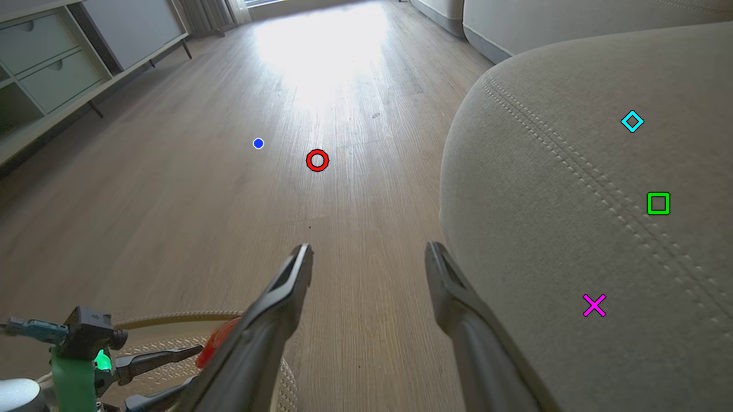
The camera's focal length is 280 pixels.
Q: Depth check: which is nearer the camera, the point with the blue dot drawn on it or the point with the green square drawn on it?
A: The point with the green square drawn on it
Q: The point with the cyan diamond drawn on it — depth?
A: 0.169m
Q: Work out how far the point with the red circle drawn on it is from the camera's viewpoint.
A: 0.856m
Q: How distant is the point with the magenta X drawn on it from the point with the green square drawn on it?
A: 0.061m
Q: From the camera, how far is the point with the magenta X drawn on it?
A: 0.149m
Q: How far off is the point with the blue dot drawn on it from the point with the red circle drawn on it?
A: 0.279m
